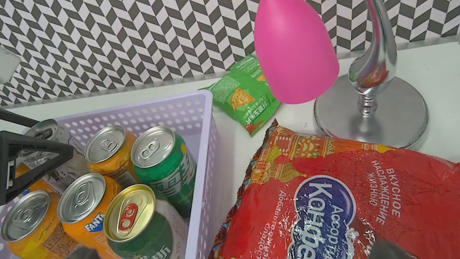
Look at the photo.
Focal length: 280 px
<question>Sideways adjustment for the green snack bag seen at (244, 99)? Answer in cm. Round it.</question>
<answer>Right 4 cm</answer>
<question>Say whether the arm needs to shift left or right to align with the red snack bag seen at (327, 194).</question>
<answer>Right</answer>
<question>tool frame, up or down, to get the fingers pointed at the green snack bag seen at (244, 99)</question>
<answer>Down</answer>
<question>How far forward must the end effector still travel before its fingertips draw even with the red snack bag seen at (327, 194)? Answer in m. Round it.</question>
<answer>0.16 m</answer>
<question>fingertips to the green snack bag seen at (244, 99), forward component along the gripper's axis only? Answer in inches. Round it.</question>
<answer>13 in</answer>
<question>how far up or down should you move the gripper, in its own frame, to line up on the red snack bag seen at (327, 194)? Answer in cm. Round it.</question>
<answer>Down 13 cm</answer>
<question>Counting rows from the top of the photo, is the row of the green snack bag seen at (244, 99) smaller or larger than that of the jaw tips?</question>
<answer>Smaller</answer>
